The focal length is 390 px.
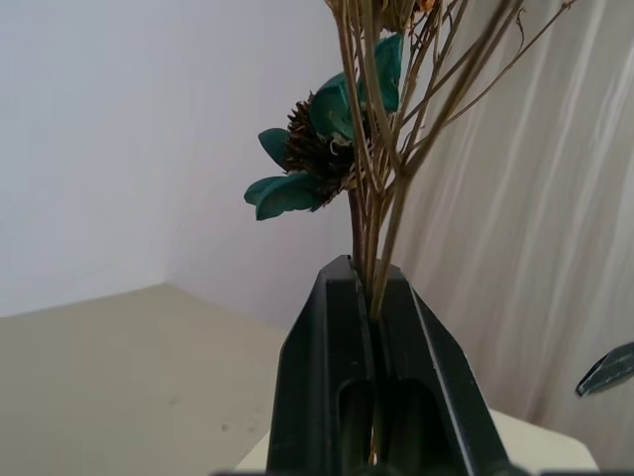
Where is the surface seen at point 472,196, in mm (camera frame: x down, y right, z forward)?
(-125, 451, 1129)

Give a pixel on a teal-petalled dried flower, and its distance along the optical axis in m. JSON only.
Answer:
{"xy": [327, 149], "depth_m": 0.094}

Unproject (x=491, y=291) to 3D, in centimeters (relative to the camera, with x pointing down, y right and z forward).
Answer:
(14.2, 48.9, 108.3)

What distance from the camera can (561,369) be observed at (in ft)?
3.249

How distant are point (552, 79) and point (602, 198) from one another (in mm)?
348

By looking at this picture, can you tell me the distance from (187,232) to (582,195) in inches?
38.74

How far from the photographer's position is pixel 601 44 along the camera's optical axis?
987mm

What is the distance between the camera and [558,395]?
99.0 centimetres

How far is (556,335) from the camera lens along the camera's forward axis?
3.280 feet

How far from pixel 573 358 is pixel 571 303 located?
0.453ft

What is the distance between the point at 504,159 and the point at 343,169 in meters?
1.146

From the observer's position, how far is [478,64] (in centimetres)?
8.8

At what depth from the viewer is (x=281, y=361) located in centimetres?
6.6

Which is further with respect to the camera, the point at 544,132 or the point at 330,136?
the point at 544,132

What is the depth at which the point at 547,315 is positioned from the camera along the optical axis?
39.82 inches

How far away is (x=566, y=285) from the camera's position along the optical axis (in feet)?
3.261
